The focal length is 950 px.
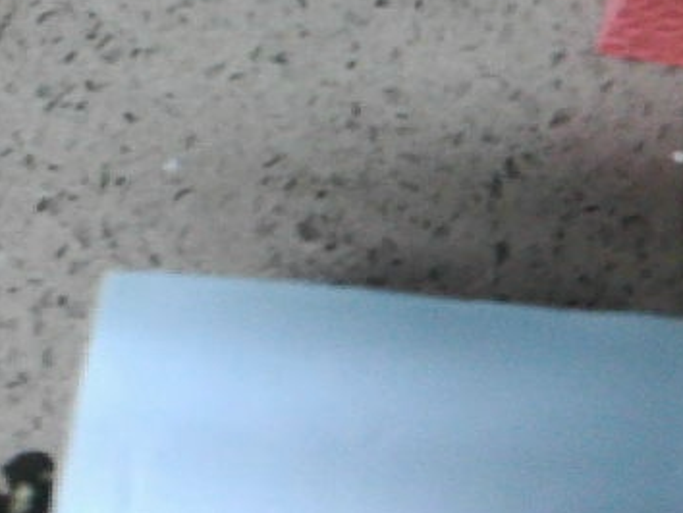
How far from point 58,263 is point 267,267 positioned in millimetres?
33

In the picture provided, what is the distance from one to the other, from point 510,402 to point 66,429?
8.4 centimetres

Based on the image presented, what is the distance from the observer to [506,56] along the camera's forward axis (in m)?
0.15

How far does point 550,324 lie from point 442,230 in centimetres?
6.3

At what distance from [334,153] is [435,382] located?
0.237 feet

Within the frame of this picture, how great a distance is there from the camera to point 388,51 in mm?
151

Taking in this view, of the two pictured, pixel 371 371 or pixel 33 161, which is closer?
pixel 371 371

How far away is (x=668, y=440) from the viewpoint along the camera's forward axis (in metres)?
0.08

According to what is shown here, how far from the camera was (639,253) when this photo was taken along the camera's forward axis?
0.469ft

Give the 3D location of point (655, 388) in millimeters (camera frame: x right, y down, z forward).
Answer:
(26, 11, 81)

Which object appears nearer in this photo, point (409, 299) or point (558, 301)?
point (409, 299)

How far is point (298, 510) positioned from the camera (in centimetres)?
8.0

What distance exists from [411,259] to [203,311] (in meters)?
0.06

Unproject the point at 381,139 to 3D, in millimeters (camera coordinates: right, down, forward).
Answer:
(6, -18, 149)

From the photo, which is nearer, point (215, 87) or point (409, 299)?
point (409, 299)

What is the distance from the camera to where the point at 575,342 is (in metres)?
0.08

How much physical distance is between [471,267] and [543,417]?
6.4 centimetres

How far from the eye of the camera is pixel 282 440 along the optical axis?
82mm

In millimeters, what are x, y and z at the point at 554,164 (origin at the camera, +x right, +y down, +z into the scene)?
(33, -14, 146)

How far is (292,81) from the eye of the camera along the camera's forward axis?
15.1cm

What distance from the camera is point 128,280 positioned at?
0.09m
